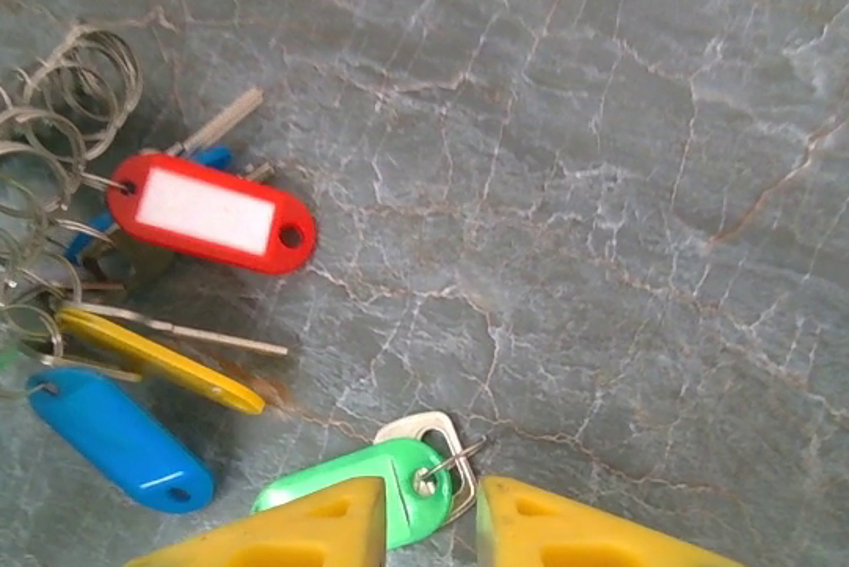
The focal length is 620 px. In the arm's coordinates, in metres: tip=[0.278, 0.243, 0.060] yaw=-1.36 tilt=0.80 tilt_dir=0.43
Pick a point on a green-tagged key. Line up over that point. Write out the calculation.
Green-tagged key: at (410, 467)
Going straight down, the gripper lands at: (477, 498)
Gap right in the picture: about -0.014 m
Gap up in the picture: about 0.006 m
Picture right, in the arm's axes = (cos(yaw), sin(yaw)) = (cos(-1.36), sin(-1.36)) = (0.209, -0.978)
Picture up, in the arm's axes = (-sin(yaw), cos(yaw)) = (0.978, 0.209)
Move = gap right * picture right + gap up * picture up = -0.014 * (0.209, -0.978) + 0.006 * (0.978, 0.209) = (0.003, 0.015) m
Target = tip + move = (0.278, 0.243) + (0.003, 0.015) = (0.281, 0.258) m
Distance to move = sqrt(0.003^2 + 0.015^2) = 0.015 m
Already lined up (within 0.02 m)? 0.015 < 0.02, so yes
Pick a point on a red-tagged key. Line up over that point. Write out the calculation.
Red-tagged key: at (179, 204)
Going straight down, the gripper lands at: (477, 498)
Gap right in the picture: about -0.067 m
Gap up in the picture: about 0.065 m
Picture right, in the arm's axes = (cos(yaw), sin(yaw)) = (cos(-1.36), sin(-1.36)) = (0.209, -0.978)
Picture up, in the arm's axes = (-sin(yaw), cos(yaw)) = (0.978, 0.209)
Move = gap right * picture right + gap up * picture up = -0.067 * (0.209, -0.978) + 0.065 * (0.978, 0.209) = (0.050, 0.079) m
Target = tip + move = (0.278, 0.243) + (0.050, 0.079) = (0.328, 0.322) m
Distance to move = sqrt(0.050^2 + 0.079^2) = 0.093 m
Already lined up (within 0.02 m)? 0.093 >= 0.02, so no
